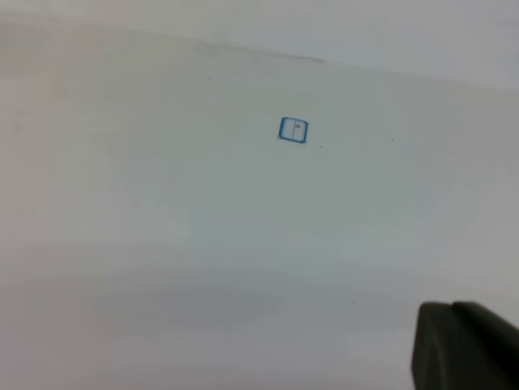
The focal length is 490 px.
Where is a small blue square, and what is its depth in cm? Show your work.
Pixel: (293, 129)
Edge pixels: (280, 126), (306, 132)
Apparent size = √((306 − 280)² + (132 − 126)²) = 27 px
True size ≈ 2.6 cm
Depth = focal length × true size ÷ apparent size = 490 × 2.6 ÷ 27 = 47.2 cm
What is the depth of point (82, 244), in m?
0.323
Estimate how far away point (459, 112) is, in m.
0.556
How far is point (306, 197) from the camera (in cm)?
40.2
